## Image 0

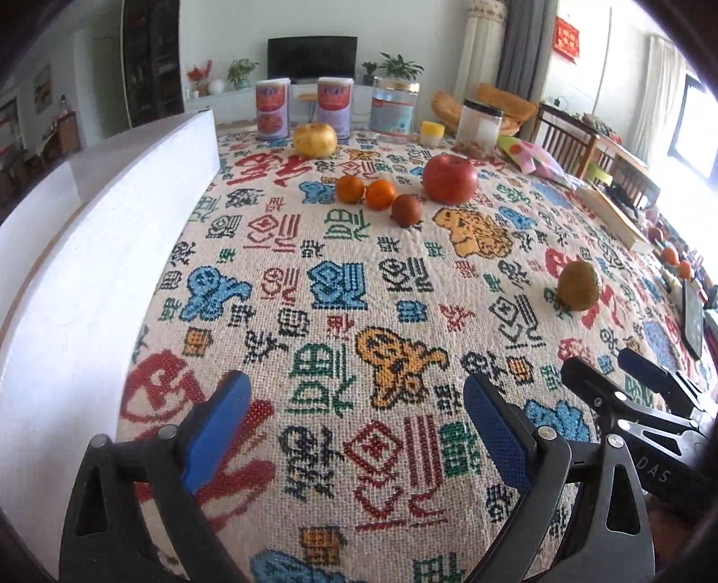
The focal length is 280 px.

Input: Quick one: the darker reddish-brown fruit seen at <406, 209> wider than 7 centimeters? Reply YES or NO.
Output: NO.
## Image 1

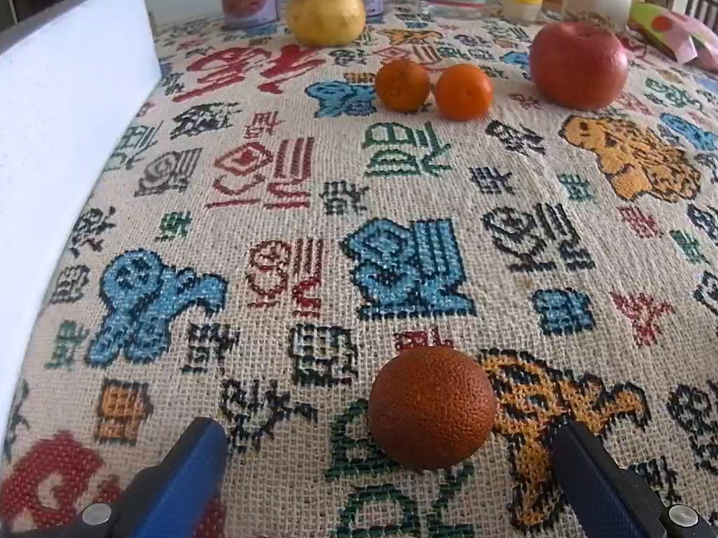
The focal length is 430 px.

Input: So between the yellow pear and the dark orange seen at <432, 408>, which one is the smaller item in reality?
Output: The dark orange.
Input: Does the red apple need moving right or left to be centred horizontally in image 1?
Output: Left.
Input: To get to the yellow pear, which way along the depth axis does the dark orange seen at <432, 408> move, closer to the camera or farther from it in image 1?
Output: Farther.
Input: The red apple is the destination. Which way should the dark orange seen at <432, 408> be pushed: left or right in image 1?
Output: Right.
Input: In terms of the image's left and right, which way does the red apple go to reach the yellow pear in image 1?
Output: Left.
